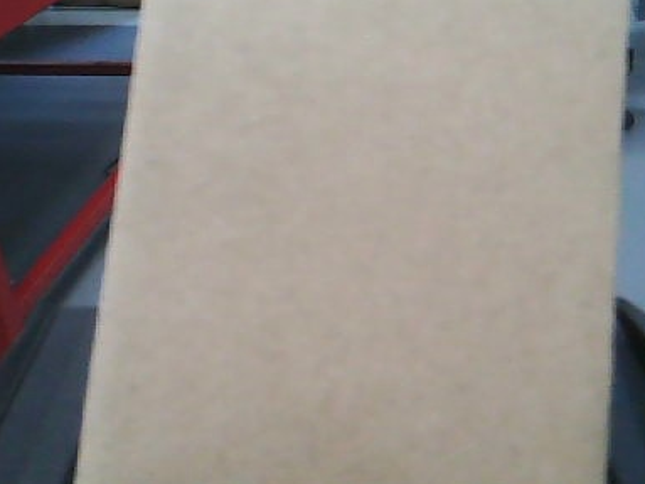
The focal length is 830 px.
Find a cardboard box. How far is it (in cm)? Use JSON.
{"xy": [371, 157], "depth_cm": 7.9}
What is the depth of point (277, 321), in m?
0.077
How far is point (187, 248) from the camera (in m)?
0.078
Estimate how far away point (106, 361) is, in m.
0.076
